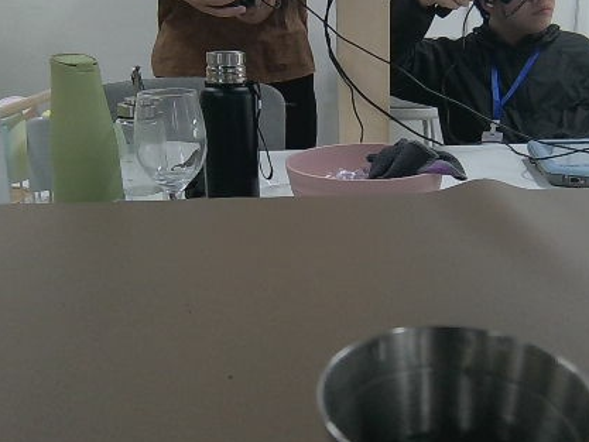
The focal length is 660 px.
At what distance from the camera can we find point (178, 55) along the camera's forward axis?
156.4 cm

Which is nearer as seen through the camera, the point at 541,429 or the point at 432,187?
the point at 541,429

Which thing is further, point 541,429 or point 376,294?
point 376,294

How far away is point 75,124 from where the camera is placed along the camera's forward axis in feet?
2.185

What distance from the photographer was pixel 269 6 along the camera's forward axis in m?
1.465

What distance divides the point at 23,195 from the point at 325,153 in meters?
0.374

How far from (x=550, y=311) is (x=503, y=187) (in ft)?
0.815

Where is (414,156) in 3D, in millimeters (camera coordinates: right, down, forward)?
(137, -74, 739)

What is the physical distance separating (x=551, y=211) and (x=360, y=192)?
0.210m

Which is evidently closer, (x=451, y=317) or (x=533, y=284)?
(x=451, y=317)

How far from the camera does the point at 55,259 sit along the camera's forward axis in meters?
0.502

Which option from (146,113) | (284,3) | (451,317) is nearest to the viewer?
(451,317)

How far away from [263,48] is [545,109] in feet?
2.308

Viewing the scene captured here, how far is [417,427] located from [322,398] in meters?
0.028

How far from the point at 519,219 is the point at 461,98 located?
1.067m

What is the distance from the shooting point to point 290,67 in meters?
1.593

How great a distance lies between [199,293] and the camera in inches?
17.10

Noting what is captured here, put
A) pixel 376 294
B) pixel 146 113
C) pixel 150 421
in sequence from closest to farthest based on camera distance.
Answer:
pixel 150 421 < pixel 376 294 < pixel 146 113

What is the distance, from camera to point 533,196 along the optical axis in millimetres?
606

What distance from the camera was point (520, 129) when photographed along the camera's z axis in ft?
5.104

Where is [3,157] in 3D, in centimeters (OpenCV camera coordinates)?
(-32.4, -7.2, 75.3)

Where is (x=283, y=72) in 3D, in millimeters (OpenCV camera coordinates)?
(-27, -360, 1586)

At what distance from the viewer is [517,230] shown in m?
0.522
